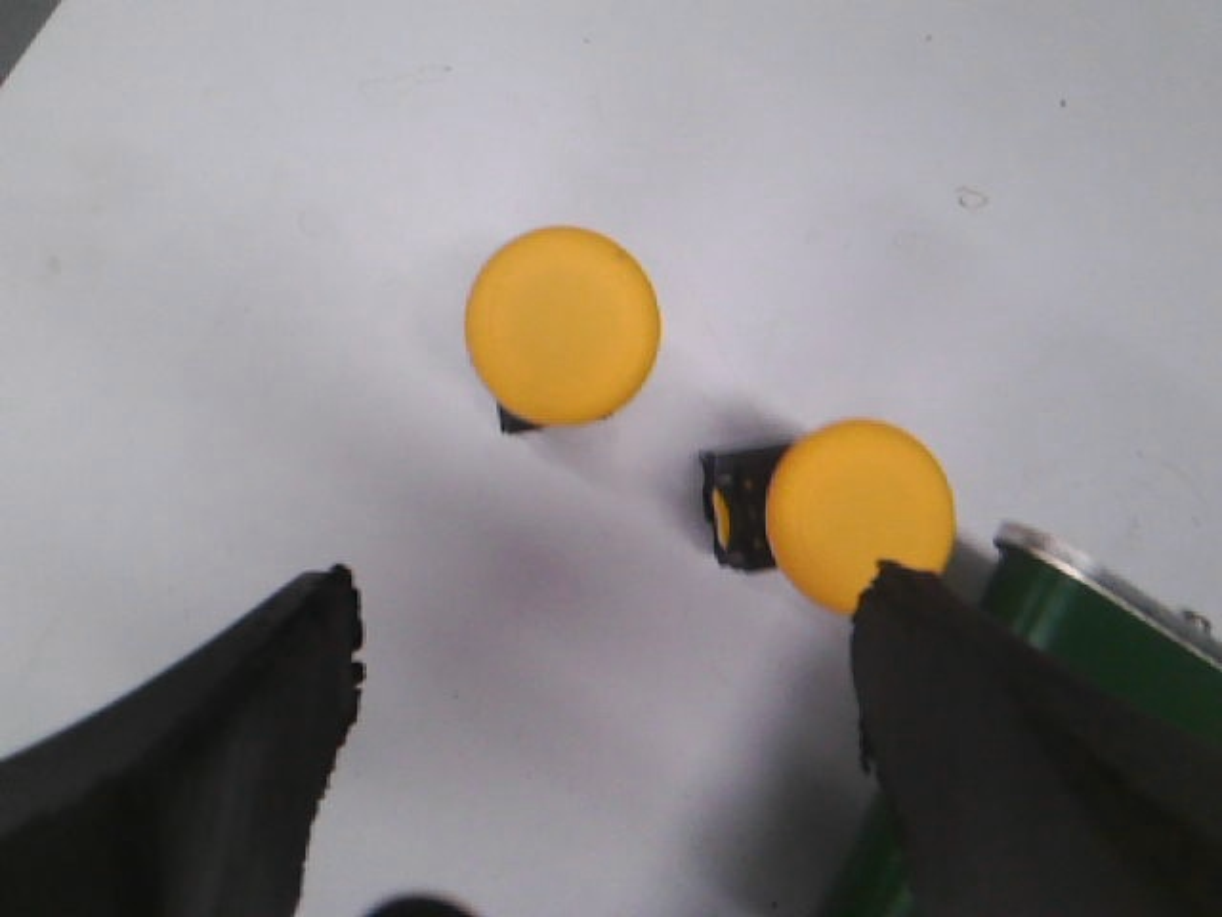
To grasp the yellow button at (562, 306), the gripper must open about 0.038 metres.
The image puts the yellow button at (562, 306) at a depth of 0.183 metres.
